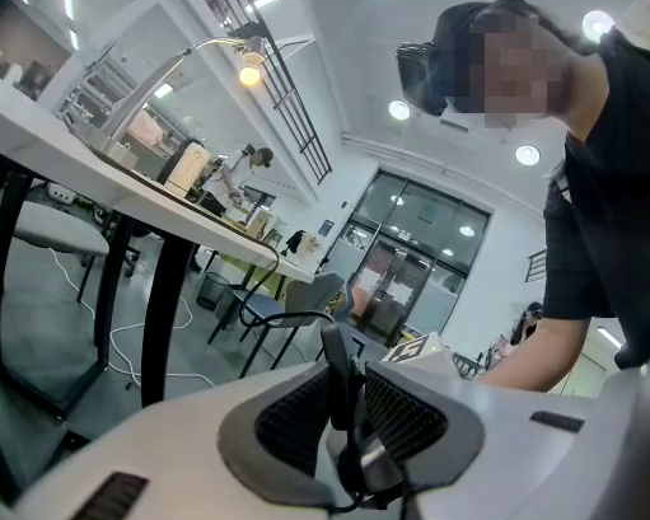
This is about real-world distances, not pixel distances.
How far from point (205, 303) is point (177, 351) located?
0.729 m

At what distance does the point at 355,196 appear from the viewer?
193.25 inches

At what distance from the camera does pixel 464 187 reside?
4.066m

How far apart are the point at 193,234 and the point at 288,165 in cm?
424.6

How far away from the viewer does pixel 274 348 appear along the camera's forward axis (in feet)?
5.010

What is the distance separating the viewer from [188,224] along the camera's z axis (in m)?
0.130

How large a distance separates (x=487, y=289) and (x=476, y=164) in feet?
10.111

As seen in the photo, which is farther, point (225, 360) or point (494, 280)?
point (494, 280)

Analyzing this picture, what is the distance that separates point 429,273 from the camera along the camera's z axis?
13.643 feet

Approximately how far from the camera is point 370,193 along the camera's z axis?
5116 mm

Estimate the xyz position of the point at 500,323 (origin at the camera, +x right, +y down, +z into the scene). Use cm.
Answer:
(385.2, 139.2, 310.6)

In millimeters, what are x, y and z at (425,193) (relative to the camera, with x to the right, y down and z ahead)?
(2698, -1843, 4680)

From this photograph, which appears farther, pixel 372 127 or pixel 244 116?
pixel 372 127

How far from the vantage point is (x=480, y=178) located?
3.756 m

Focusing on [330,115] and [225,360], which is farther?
[330,115]

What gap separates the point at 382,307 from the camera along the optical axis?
431.2 centimetres

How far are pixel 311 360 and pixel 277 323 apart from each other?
93.2cm
